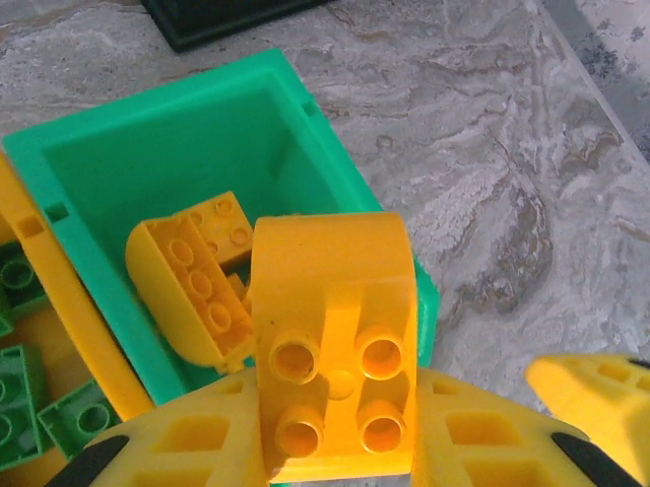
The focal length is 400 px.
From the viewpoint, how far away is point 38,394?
176mm

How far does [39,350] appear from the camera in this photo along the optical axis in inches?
7.40

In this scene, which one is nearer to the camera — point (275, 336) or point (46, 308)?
point (275, 336)

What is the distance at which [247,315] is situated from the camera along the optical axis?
7.26 inches

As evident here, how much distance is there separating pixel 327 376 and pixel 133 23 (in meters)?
0.27

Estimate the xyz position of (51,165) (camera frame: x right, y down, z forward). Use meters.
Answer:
(-0.105, -0.030, 0.149)

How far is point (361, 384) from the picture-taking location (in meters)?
0.08

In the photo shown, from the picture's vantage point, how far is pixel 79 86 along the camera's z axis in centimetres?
23.3

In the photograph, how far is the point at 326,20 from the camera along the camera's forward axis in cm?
29.9

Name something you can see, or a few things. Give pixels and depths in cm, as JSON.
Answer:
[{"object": "green bin", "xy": [183, 162], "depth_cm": 20.5}, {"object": "yellow brick", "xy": [334, 305], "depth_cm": 7.6}]

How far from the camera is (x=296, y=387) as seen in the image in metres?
0.08

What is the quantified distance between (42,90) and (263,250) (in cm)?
23.0

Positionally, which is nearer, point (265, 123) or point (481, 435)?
point (481, 435)

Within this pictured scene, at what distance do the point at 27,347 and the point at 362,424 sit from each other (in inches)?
6.89

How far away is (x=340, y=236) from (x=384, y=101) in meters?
0.24

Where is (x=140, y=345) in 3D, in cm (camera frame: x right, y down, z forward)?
(-6.7, 3.6, 14.0)

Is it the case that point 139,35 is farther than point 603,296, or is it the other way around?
point 603,296

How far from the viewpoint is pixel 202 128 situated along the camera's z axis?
0.19 meters
